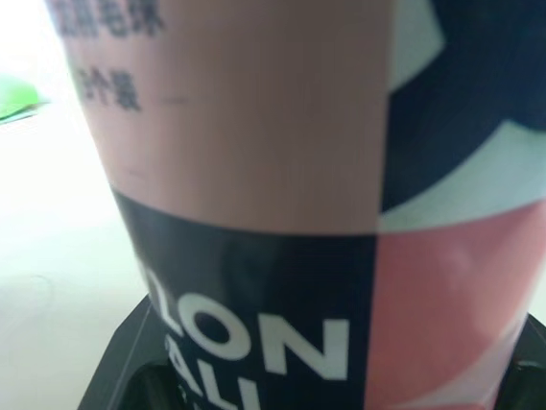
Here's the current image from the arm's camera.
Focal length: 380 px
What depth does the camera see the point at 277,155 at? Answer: 41 mm
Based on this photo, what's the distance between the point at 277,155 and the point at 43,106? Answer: 606 mm
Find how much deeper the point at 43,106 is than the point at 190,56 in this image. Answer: 497 mm
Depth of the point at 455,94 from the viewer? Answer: 37 mm
